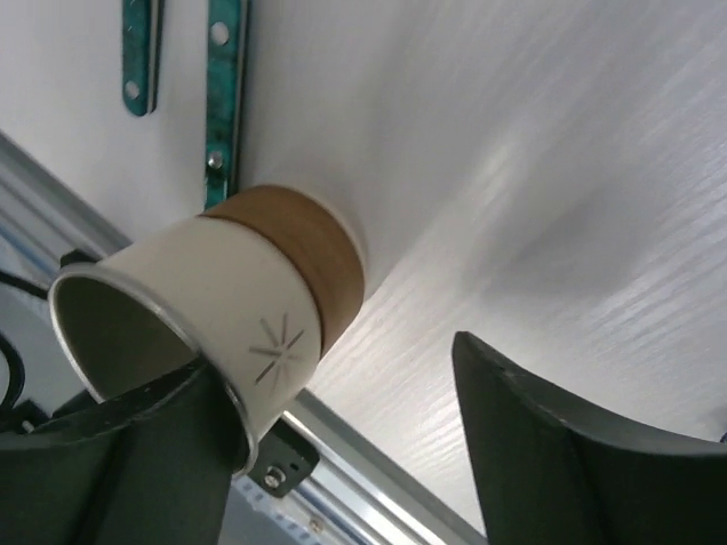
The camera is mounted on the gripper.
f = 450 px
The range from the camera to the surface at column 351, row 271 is 16.2 cm.
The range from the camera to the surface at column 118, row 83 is 18.8 cm.
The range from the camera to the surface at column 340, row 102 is 14.6 cm.
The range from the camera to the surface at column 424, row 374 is 19.0 cm.
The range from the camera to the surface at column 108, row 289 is 14.5 cm.
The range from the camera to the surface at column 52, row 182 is 25.3 cm.
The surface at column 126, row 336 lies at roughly 15.9 cm from the camera.
